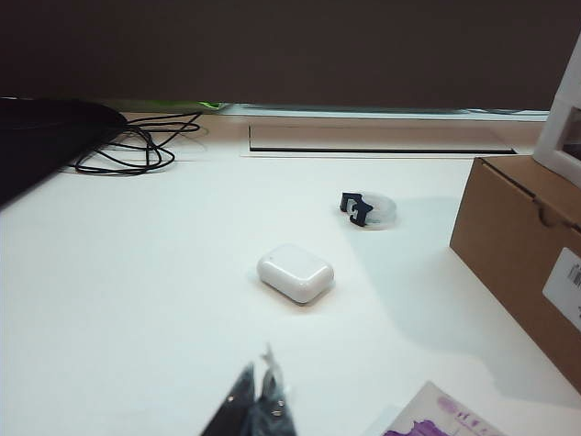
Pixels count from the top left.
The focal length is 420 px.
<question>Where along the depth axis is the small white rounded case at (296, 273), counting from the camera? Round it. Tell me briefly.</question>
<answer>The small white rounded case at (296, 273) appears at a camera distance of 31 cm.</answer>
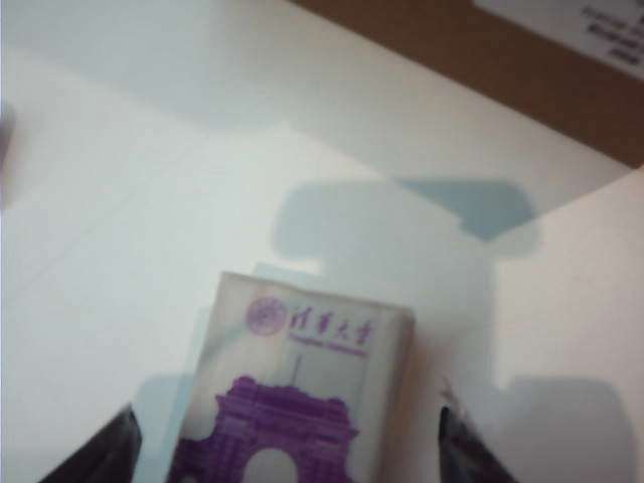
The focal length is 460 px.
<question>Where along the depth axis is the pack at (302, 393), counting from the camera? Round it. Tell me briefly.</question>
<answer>The pack at (302, 393) appears at a camera distance of 11 cm.</answer>
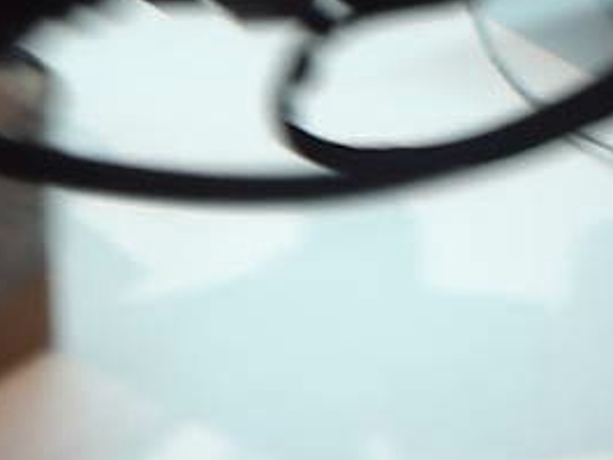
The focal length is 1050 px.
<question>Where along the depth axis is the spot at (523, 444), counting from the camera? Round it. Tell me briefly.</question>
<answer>The spot at (523, 444) appears at a camera distance of 34 cm.</answer>
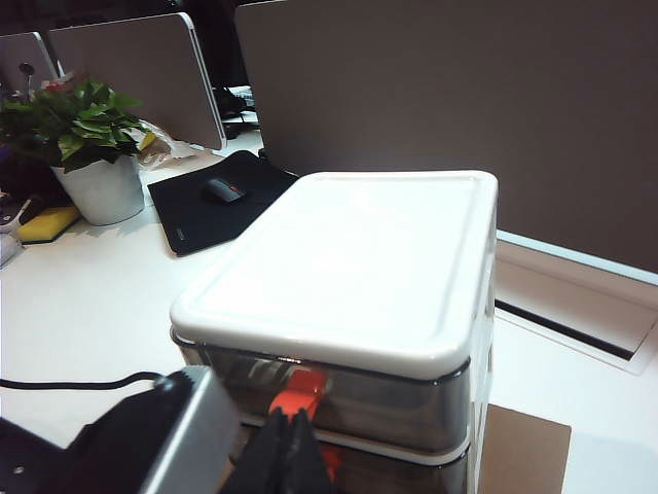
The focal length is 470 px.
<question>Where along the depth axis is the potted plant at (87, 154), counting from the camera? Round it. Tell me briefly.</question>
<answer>The potted plant at (87, 154) appears at a camera distance of 84 cm.</answer>
